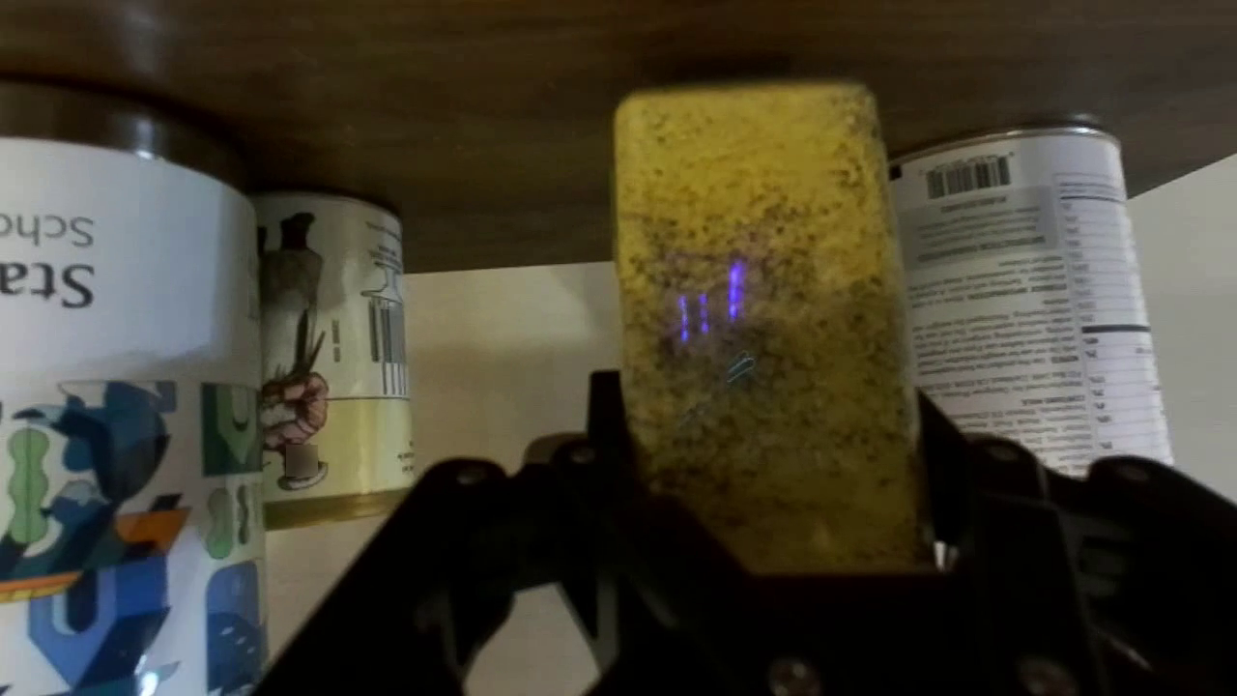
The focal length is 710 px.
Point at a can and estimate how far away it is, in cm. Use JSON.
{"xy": [1024, 286], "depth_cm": 21.2}
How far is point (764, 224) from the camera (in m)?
0.135
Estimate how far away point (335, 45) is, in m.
0.145
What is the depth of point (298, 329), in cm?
20.8
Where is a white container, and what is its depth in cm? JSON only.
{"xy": [336, 407], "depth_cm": 20.8}
